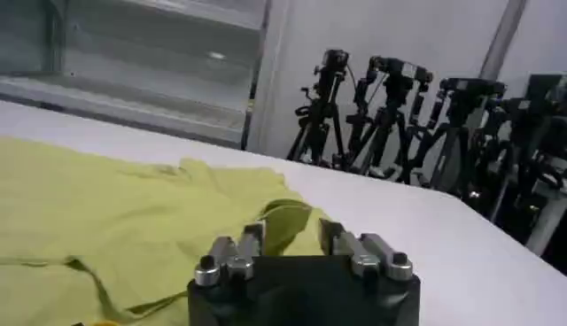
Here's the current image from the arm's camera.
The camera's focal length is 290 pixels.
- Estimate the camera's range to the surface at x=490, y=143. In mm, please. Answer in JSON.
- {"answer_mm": 1200}
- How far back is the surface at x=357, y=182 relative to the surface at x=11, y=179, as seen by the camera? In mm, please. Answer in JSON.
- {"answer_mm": 245}
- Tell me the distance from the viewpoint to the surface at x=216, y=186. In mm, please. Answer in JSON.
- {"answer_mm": 379}
